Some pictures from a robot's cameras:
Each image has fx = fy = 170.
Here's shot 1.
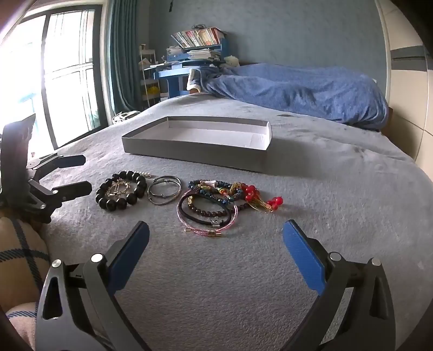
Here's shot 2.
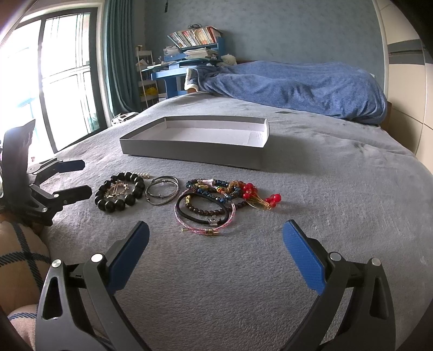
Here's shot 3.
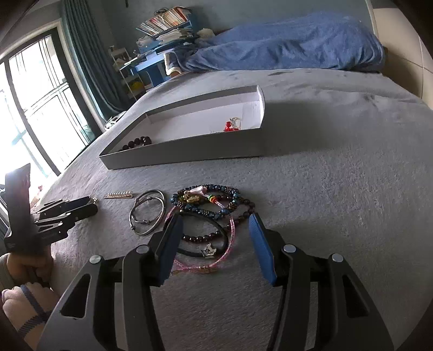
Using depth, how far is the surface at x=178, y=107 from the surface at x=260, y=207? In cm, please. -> 31.5 cm.
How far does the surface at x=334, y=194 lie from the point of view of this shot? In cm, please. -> 12.1 cm.
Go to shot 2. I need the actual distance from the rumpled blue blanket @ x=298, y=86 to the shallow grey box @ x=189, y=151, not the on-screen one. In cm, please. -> 92.0 cm.
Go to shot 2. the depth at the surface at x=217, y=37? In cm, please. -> 132.5 cm.
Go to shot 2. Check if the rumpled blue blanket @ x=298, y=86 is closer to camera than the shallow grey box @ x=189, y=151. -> No.
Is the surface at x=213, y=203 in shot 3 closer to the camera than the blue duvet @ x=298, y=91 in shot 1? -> Yes.
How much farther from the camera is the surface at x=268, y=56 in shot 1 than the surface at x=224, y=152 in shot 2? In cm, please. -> 111.0 cm.
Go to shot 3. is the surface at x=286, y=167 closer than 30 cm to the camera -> Yes.
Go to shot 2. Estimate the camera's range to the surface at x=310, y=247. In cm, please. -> 7.1 cm.
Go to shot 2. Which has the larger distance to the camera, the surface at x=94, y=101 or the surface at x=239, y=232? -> The surface at x=94, y=101.
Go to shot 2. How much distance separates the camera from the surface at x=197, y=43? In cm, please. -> 139.6 cm.
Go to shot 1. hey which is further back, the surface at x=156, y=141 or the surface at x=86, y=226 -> The surface at x=156, y=141.
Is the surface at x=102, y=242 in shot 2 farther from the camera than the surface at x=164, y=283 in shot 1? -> Yes.
